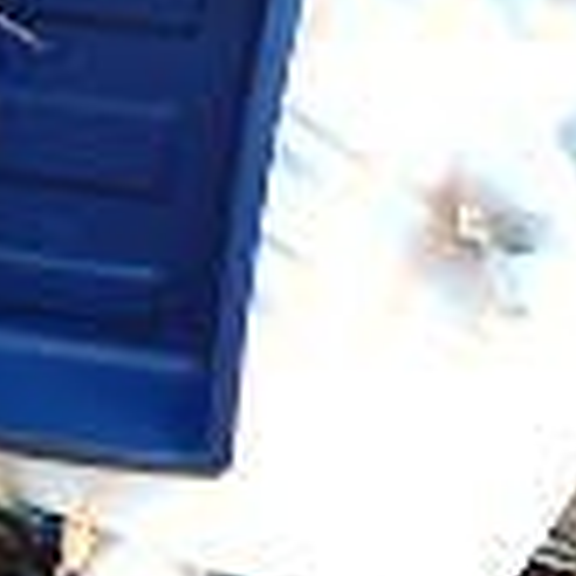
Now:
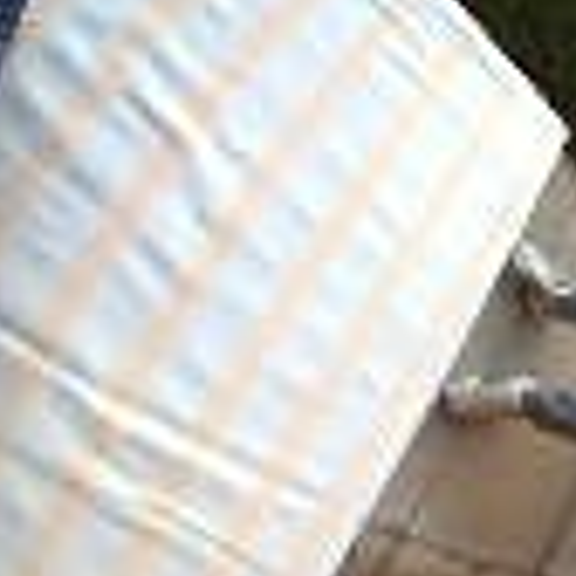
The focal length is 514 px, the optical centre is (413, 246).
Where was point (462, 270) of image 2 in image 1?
out of view
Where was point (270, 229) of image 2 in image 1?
out of view
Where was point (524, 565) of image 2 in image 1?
out of view
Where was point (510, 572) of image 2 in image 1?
out of view
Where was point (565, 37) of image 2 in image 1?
out of view
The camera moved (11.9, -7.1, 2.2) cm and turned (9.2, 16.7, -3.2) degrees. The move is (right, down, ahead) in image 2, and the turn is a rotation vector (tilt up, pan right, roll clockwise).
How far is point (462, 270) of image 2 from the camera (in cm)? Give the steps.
Match in image 1: out of view, so can't triangulate
Depth ≈ 44.8 cm
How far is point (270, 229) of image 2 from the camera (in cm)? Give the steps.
Match in image 1: out of view, so can't triangulate
Depth ≈ 35.9 cm
